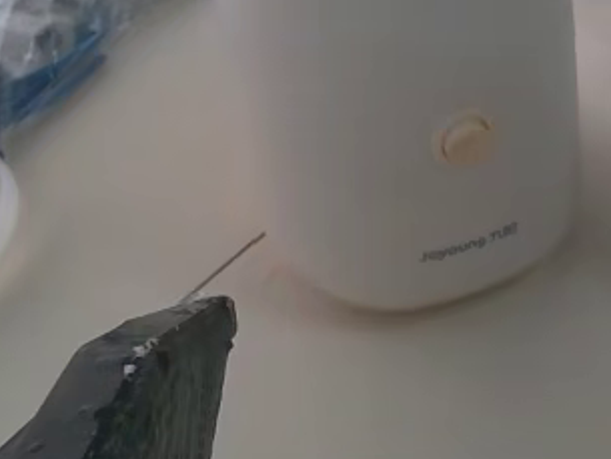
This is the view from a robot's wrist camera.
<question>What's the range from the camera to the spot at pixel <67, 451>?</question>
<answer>64 mm</answer>
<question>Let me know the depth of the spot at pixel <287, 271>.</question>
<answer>341 mm</answer>
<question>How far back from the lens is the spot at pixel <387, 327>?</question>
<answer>311 mm</answer>
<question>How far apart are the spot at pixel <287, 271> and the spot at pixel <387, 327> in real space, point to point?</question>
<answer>54 mm</answer>
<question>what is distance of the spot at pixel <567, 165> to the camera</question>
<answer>289 mm</answer>
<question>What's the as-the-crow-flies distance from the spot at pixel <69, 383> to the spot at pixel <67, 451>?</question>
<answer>11 mm</answer>
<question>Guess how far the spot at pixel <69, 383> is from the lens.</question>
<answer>74 mm</answer>
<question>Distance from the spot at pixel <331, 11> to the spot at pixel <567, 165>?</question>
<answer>112 mm</answer>
